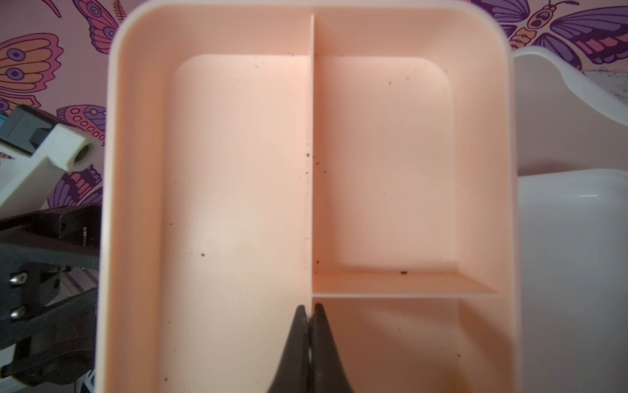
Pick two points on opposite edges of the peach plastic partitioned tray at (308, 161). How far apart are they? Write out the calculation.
True size ≈ 15.7 cm
Opposite edges: (104, 196), (514, 196)
Size in pixels = 514 − 104 = 410 px
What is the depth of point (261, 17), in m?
0.093
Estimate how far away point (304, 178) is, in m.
0.105
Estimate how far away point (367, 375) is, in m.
0.110
